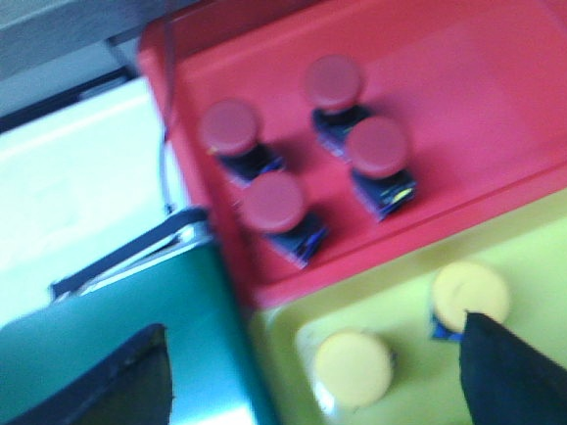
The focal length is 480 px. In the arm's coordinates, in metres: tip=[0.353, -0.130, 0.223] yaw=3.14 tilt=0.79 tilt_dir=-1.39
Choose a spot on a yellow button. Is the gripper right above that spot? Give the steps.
Yellow button: pixel (466, 286)
Spot straight below the gripper: (367, 393)
Offset right in the image ≈ 0.053 m
Offset up in the image ≈ 0.048 m
Image right, in the arm's axes = (cos(yaw), sin(yaw)) = (cos(3.14), sin(3.14)) = (-1.000, 0.002)
Image up, in the arm's axes = (-sin(yaw), cos(yaw)) = (-0.002, -1.000)
Move = offset right * image right + offset up * image up = 0.053 * (-1.000, 0.002) + 0.048 * (-0.002, -1.000) = (-0.053, -0.048) m
New position = tip + move = (0.353, -0.130) + (-0.053, -0.048) = (0.300, -0.178) m
Distance to move = sqrt((-0.053)^2 + (-0.048)^2) = 0.072 m
Lined up (within 0.02 m)? 0.072 >= 0.02, so no
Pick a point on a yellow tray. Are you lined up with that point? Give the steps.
Yellow tray: pixel (558, 249)
Spot straight below the gripper: (367, 393)
Offset right in the image ≈ 0.123 m
Offset up in the image ≈ 0.089 m
Image right, in the arm's axes = (cos(yaw), sin(yaw)) = (cos(3.14), sin(3.14)) = (-1.000, 0.002)
Image up, in the arm's axes = (-sin(yaw), cos(yaw)) = (-0.002, -1.000)
Move = offset right * image right + offset up * image up = 0.123 * (-1.000, 0.002) + 0.089 * (-0.002, -1.000) = (-0.123, -0.089) m
New position = tip + move = (0.353, -0.130) + (-0.123, -0.089) = (0.230, -0.219) m
Distance to move = sqrt((-0.123)^2 + (-0.089)^2) = 0.152 m
Lined up (within 0.02 m)? 0.152 >= 0.02, so no
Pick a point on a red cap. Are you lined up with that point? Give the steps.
Red cap: pixel (272, 208)
Spot straight below the gripper: (367, 393)
Offset right in the image ≈ -0.044 m
Offset up in the image ≈ 0.098 m
Image right, in the arm's axes = (cos(yaw), sin(yaw)) = (cos(3.14), sin(3.14)) = (-1.000, 0.002)
Image up, in the arm's axes = (-sin(yaw), cos(yaw)) = (-0.002, -1.000)
Move = offset right * image right + offset up * image up = -0.044 * (-1.000, 0.002) + 0.098 * (-0.002, -1.000) = (0.044, -0.098) m
New position = tip + move = (0.353, -0.130) + (0.044, -0.098) = (0.397, -0.228) m
Distance to move = sqrt(0.044^2 + (-0.098)^2) = 0.107 m
Lined up (within 0.02 m)? 0.107 >= 0.02, so no
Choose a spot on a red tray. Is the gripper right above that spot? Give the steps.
Red tray: pixel (505, 90)
Spot straight below the gripper: (367, 393)
Offset right in the image ≈ 0.111 m
Offset up in the image ≈ 0.211 m
Image right, in the arm's axes = (cos(yaw), sin(yaw)) = (cos(3.14), sin(3.14)) = (-1.000, 0.002)
Image up, in the arm's axes = (-sin(yaw), cos(yaw)) = (-0.002, -1.000)
Move = offset right * image right + offset up * image up = 0.111 * (-1.000, 0.002) + 0.211 * (-0.002, -1.000) = (-0.111, -0.211) m
New position = tip + move = (0.353, -0.130) + (-0.111, -0.211) = (0.242, -0.341) m
Distance to move = sqrt((-0.111)^2 + (-0.211)^2) = 0.238 m
Lined up (within 0.02 m)? 0.238 >= 0.02, so no
